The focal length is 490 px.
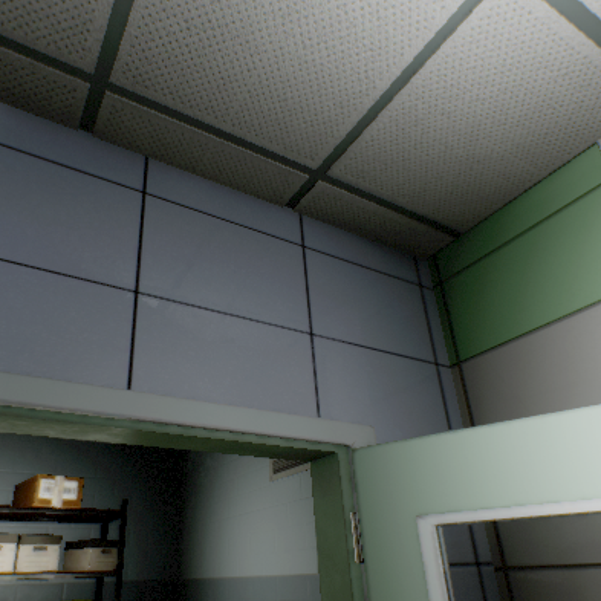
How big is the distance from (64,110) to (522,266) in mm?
2169

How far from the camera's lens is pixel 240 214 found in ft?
7.68

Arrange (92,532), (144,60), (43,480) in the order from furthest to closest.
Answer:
1. (92,532)
2. (43,480)
3. (144,60)

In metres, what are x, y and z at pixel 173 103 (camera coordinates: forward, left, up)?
(1.97, 0.51, 0.76)

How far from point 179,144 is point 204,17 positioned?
54 centimetres

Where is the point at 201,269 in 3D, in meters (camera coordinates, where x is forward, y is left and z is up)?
(2.05, 0.42, 0.12)

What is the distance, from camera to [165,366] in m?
1.74

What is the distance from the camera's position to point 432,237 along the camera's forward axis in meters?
2.87

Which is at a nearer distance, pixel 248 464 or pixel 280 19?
pixel 280 19

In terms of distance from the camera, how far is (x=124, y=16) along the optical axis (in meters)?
1.69

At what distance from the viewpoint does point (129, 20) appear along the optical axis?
1688 millimetres

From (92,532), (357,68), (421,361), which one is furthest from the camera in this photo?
(92,532)

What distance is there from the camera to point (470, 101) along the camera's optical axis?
212 cm

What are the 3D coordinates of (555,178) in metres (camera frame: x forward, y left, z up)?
(2.53, -1.19, 0.55)

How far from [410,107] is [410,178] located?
1.31 feet

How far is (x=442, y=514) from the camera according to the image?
166 centimetres

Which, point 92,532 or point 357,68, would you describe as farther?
point 92,532

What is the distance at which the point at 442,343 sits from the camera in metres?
2.78

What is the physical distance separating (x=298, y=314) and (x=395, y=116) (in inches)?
35.5

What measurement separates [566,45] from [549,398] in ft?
4.50

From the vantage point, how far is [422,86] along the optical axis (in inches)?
80.3

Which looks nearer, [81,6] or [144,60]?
[81,6]

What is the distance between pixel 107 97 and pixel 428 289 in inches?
76.5
